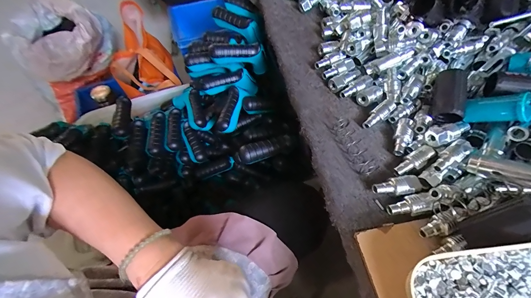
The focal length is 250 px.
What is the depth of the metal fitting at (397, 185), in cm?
29.4
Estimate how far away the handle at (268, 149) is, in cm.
48.1
